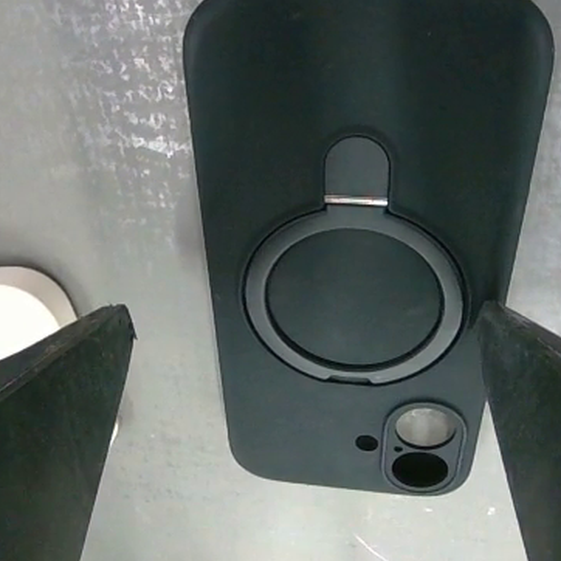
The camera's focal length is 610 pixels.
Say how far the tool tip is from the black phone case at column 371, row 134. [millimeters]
49 mm.
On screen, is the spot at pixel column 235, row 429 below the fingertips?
Yes.
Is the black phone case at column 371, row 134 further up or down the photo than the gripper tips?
Up.
